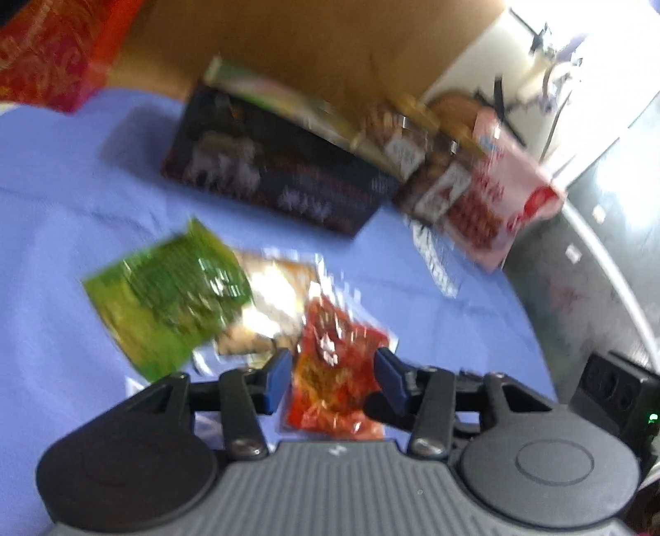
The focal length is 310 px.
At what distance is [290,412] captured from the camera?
0.459 feet

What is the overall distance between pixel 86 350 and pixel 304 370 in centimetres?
10.9

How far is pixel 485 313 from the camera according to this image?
0.413 meters

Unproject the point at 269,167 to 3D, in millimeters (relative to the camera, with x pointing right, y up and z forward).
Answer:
(-53, 90, 223)

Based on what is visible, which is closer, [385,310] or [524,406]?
[524,406]

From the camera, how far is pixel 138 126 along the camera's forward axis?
0.687ft

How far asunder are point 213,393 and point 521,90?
2.040 feet

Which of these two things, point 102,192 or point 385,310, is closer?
point 102,192

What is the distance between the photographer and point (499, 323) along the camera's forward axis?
433 mm

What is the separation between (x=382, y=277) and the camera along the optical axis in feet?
0.975

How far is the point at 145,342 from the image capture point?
12.3 centimetres

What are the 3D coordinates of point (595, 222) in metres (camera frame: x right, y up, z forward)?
(0.588, 0.138, 0.506)

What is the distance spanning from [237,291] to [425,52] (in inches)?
16.62

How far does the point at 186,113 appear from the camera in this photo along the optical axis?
169 mm

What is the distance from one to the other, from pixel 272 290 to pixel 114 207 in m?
0.118

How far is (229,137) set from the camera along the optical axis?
19.3cm

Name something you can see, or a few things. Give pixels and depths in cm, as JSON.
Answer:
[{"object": "pink bag", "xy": [499, 198], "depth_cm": 46.5}, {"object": "green packet", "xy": [169, 297], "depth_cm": 14.0}, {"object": "red snack packet", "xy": [334, 371], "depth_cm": 15.6}, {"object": "dark open box", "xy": [272, 182], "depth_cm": 23.4}, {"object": "tan packet", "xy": [272, 305], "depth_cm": 18.0}]

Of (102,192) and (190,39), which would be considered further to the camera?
(190,39)
